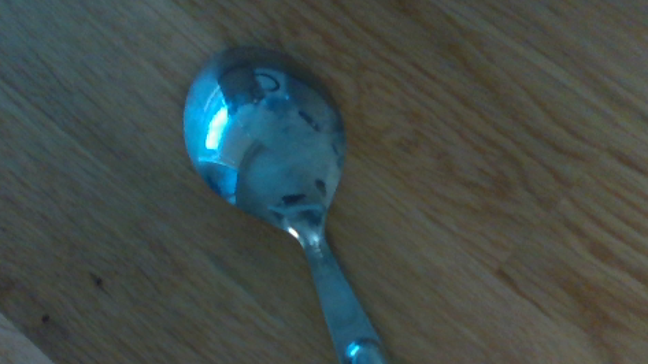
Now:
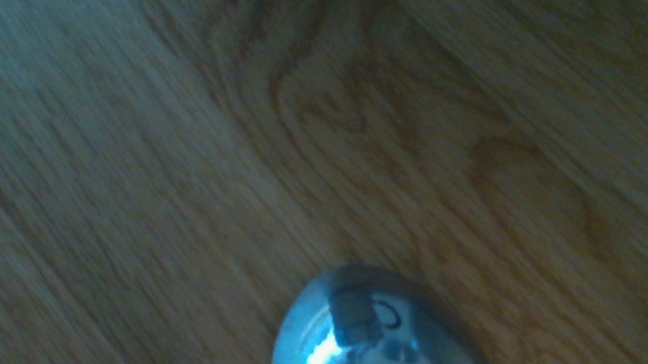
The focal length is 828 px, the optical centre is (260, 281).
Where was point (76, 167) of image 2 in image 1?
[15, 12]
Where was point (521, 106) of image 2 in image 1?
out of view
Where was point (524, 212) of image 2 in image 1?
out of view
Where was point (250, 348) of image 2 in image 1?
[167, 120]
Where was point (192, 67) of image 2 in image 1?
out of view
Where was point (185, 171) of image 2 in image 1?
[97, 1]
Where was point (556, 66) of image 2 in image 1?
out of view
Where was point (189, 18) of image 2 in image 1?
out of view
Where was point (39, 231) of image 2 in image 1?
out of view
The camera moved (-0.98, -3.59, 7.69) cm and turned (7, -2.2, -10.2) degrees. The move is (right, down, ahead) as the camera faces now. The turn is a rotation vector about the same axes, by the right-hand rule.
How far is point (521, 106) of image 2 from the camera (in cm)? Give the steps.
Match in image 1: out of view, so can't triangulate
Depth ≈ 19.8 cm
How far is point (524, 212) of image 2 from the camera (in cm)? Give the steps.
Match in image 1: out of view, so can't triangulate
Depth ≈ 18.9 cm
